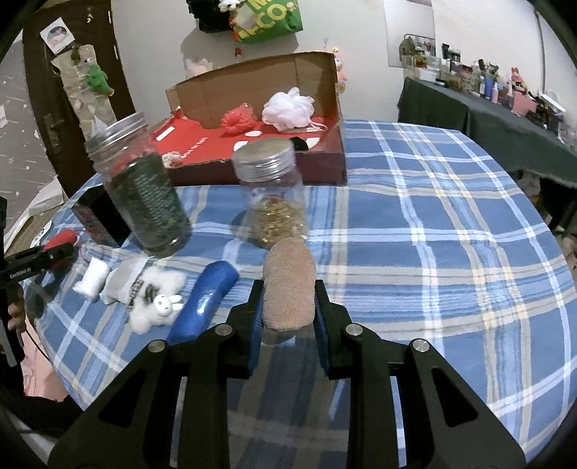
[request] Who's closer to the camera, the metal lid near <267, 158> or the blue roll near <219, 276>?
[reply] The metal lid is the nearer one.
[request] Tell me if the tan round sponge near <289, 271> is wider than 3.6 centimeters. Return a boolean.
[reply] False
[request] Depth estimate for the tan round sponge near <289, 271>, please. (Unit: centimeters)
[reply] Roughly 10.5 centimeters from the viewpoint.
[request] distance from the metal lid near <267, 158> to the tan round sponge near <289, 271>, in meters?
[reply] Straight line: 0.065 meters.
